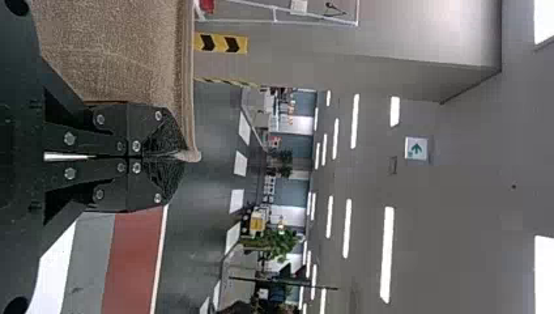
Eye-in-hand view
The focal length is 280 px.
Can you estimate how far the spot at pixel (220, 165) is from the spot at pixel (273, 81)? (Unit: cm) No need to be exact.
~284 cm
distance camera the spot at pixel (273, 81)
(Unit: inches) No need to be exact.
It's roughly 107 in from the lens.
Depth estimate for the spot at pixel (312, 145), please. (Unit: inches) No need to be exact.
Somewhere near 526 in.
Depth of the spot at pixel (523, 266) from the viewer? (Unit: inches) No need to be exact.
Looks like 68 in.
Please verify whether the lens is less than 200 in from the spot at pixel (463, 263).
yes
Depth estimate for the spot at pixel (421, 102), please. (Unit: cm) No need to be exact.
330 cm from the camera.
